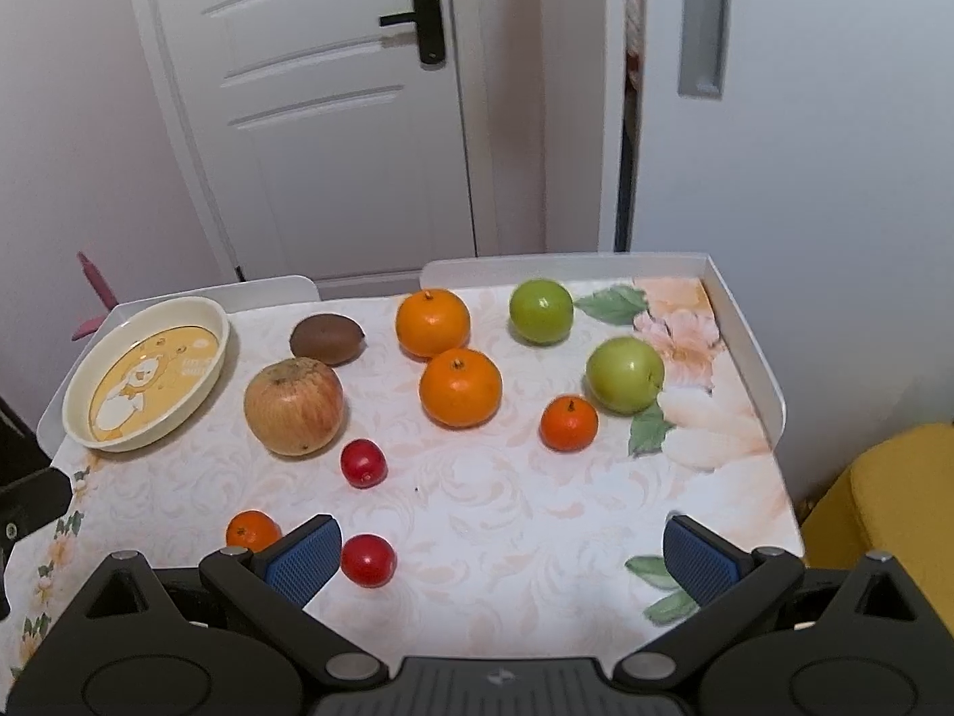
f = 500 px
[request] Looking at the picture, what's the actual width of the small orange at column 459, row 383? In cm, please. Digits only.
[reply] 5.7
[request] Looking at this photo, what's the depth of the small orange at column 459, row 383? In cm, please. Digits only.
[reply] 33.7
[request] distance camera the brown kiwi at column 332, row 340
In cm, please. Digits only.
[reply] 39.5
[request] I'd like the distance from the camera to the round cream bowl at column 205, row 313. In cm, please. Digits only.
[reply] 44.4
